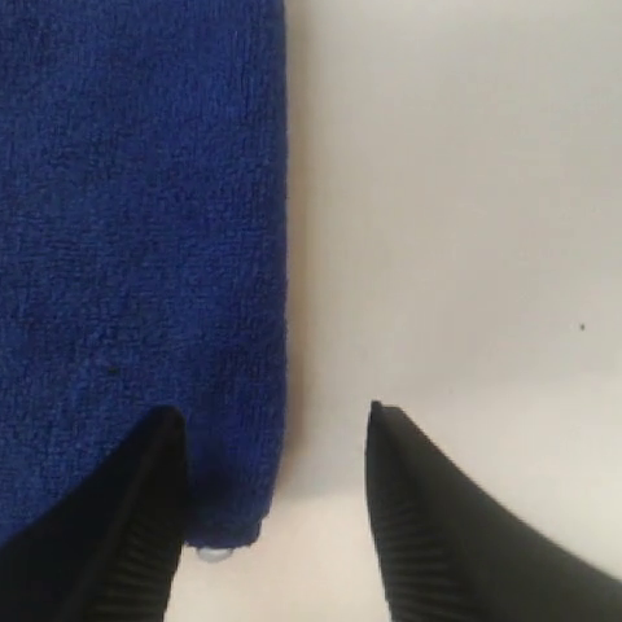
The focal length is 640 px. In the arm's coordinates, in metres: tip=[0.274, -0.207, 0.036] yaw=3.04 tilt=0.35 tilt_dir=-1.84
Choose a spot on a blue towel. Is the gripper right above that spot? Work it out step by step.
Blue towel: at (69, 161)
Going straight down, the gripper lands at: (272, 438)
Offset right in the picture ~ -0.041 m
Offset up in the picture ~ 0.056 m
Picture right, in the arm's axes = (cos(yaw), sin(yaw)) = (cos(3.04), sin(3.04)) = (-0.995, 0.101)
Picture up, in the arm's axes = (-sin(yaw), cos(yaw)) = (-0.101, -0.995)
Move = offset right * picture right + offset up * picture up = -0.041 * (-0.995, 0.101) + 0.056 * (-0.101, -0.995) = (0.035, -0.060) m
New position = tip + move = (0.274, -0.207) + (0.035, -0.060) = (0.309, -0.267) m
Distance to move = sqrt(0.035**2 + (-0.060)**2) = 0.069 m
Lined up (within 0.02 m)? 0.069 >= 0.02, so no
